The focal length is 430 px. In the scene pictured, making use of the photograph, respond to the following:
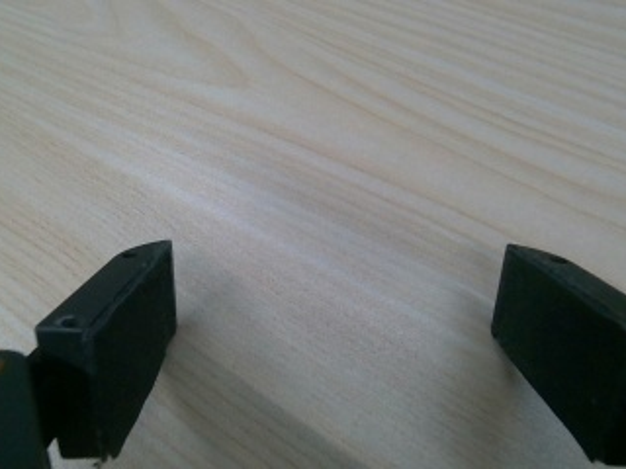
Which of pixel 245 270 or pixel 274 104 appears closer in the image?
pixel 245 270

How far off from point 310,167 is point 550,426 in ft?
0.29

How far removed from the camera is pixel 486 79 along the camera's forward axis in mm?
150

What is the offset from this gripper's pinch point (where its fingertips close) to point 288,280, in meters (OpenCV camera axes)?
(-0.010, 0.005, -0.003)

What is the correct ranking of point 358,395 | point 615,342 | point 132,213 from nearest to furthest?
point 615,342
point 358,395
point 132,213

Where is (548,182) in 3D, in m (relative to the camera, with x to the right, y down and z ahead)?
(0.070, -0.015, 0.129)

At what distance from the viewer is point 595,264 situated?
0.12 meters

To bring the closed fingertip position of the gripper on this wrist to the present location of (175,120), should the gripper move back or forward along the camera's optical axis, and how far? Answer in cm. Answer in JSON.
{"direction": "forward", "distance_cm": 2.2}

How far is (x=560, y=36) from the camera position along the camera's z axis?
0.535ft

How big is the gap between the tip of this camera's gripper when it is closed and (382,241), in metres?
0.02

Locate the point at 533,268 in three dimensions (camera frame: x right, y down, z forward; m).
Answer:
(0.040, 0.006, 0.080)

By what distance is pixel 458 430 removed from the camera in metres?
0.09

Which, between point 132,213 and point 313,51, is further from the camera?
point 313,51

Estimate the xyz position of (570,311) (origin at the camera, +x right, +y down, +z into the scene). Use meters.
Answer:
(0.043, 0.013, 0.072)

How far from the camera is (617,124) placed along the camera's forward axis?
0.14 metres

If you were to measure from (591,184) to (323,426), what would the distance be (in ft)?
0.34

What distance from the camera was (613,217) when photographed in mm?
124

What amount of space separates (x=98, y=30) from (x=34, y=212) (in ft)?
0.27

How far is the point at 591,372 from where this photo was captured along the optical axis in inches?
2.71

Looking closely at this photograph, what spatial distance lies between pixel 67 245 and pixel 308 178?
0.07 metres

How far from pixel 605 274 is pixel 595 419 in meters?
0.06

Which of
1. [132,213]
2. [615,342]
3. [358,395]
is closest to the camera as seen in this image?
[615,342]

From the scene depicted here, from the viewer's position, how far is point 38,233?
0.371ft

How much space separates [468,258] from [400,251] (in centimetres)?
1.8

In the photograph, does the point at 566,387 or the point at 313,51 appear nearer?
the point at 566,387

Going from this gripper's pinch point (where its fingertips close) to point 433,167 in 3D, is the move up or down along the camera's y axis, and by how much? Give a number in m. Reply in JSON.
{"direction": "up", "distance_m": 0.027}

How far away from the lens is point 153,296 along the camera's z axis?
0.247 feet
